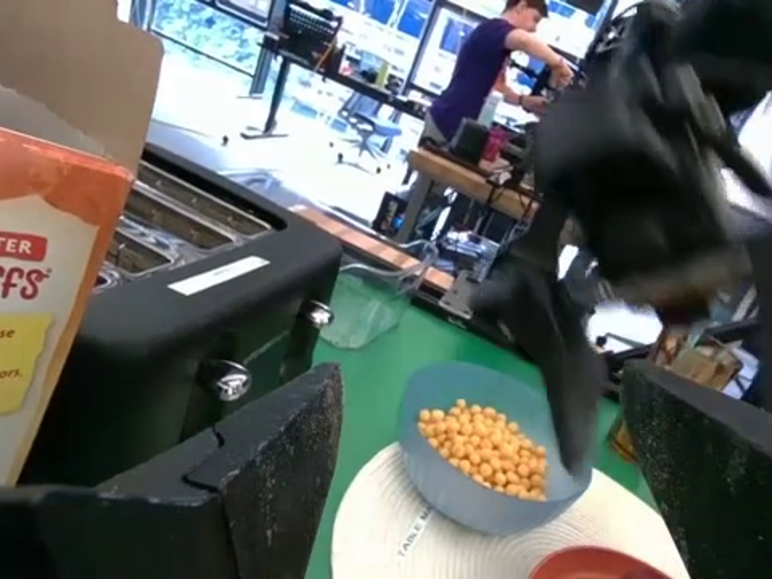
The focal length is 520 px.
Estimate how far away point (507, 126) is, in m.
2.388
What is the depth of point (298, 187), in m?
3.466
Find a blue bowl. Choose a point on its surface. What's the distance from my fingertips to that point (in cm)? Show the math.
Where the fingertips would meet: pixel (484, 385), depth ≈ 11.0 cm
Blue bowl: pixel (489, 512), depth ≈ 38.8 cm
Forward = object depth − fingertip depth = 38.8 − 11.0 = 27.8 cm
Right of the fingertips ≈ 3.0 cm
Down from the fingertips ≈ 14.3 cm
Straight-line distance = √(forward² + right² + down²) = √(27.8² + 3.0² + 14.3²) = 31.4 cm
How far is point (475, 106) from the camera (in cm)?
239.4
